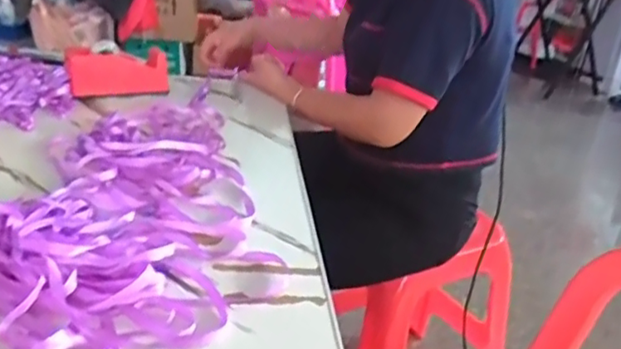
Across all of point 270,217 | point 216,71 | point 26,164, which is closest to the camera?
point 26,164

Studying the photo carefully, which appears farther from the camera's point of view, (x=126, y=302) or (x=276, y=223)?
(x=276, y=223)

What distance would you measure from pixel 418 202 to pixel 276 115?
0.304m

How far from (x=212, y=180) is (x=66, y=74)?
372 millimetres

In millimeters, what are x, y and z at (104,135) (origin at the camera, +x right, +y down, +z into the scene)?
(-268, -50, 797)

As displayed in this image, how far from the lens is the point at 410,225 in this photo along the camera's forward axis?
1168 mm

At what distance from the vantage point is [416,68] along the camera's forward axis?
1.009 m

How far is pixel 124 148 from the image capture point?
0.760 metres

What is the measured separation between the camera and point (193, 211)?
0.654 meters

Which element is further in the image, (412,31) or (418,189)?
(418,189)

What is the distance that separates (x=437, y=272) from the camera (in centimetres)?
109.3

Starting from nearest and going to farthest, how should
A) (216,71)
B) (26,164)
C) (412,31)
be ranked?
(26,164), (412,31), (216,71)

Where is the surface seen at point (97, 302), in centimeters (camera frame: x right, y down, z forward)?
(-16.9, 10.1, 48.6)

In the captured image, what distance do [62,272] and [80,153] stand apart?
11.11 inches

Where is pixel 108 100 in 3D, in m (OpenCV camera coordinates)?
(-0.309, -0.114, 0.938)

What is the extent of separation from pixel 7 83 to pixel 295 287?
1.883 ft

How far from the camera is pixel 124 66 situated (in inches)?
38.24

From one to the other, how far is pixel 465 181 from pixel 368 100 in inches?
8.37

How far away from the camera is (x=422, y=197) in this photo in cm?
108.1

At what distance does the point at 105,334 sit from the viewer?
1.556ft

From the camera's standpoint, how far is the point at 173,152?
2.541 feet

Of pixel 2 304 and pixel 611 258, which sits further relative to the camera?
pixel 611 258

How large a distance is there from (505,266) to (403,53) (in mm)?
509
